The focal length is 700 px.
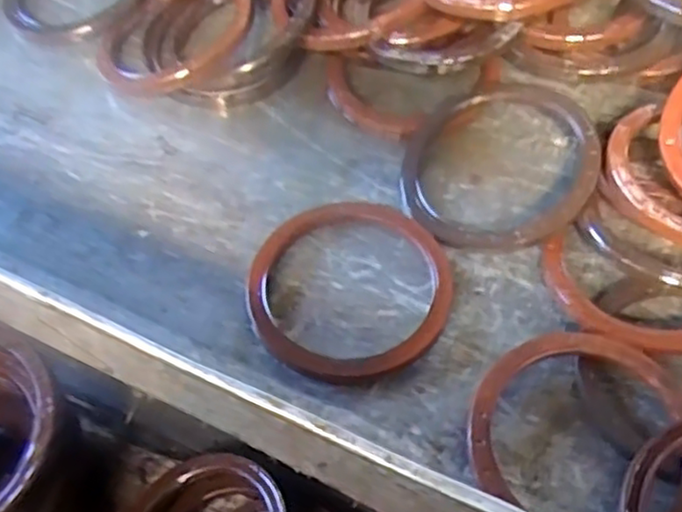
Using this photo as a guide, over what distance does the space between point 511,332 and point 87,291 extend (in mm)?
326

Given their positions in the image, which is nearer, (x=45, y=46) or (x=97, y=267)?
(x=97, y=267)

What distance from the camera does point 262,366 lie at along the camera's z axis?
1.659ft

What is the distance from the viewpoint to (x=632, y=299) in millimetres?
528

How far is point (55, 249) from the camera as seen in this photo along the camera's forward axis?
565 millimetres

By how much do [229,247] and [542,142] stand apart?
285 mm

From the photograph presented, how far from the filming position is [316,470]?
43.8cm

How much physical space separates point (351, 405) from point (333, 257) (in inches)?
5.00

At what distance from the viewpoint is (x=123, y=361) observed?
0.450 metres

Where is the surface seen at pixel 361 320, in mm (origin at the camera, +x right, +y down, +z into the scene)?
(15, 52, 539)

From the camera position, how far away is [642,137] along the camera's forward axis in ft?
1.990

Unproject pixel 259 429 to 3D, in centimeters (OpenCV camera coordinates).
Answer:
(-5.1, 11.0, 43.1)

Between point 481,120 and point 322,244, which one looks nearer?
point 322,244

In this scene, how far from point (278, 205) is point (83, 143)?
18.6cm

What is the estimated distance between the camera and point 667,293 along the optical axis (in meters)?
0.527

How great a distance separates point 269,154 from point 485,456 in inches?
12.62

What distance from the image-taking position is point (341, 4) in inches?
27.99

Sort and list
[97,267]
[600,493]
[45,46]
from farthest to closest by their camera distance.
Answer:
[45,46], [97,267], [600,493]

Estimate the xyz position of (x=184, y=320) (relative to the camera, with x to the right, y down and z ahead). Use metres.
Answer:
(-0.119, 0.050, 0.531)

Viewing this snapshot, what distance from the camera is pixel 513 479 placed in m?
0.465

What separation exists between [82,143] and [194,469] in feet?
0.984

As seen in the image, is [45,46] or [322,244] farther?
[45,46]

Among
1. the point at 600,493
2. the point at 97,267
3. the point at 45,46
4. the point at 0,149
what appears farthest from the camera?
the point at 45,46
